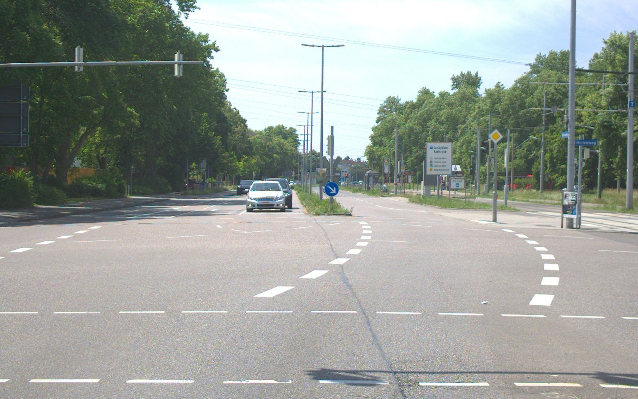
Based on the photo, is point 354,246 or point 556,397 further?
point 354,246

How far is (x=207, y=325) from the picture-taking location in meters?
11.5

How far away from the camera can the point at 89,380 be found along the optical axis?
335 inches

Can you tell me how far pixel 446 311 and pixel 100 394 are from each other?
6167 millimetres

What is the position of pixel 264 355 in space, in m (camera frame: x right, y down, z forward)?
(-0.44, 1.34, 9.58)

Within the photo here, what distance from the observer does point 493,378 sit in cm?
866

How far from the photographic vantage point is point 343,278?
680 inches

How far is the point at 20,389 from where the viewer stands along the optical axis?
26.9 feet

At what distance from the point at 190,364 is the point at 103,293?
5767 mm

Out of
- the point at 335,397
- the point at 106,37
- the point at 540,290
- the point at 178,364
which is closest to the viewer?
the point at 335,397

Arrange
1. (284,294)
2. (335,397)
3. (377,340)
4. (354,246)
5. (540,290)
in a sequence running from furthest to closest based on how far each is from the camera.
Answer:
(354,246)
(540,290)
(284,294)
(377,340)
(335,397)

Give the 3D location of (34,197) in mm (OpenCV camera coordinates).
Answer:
(-13485, 100, 54370)

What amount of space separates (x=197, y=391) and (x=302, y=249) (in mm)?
16535

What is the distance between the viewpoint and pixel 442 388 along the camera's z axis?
837 centimetres

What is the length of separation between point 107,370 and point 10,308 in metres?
4.54

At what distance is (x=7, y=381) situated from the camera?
329 inches

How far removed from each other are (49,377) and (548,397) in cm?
370

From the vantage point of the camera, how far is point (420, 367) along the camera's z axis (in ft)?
30.2

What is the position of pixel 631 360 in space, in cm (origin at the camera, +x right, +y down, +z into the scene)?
(272, 141, 983)

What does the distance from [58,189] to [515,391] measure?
185 ft

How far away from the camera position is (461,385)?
8.51 m

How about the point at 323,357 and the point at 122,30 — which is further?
the point at 122,30

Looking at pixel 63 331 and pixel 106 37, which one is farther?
pixel 106 37
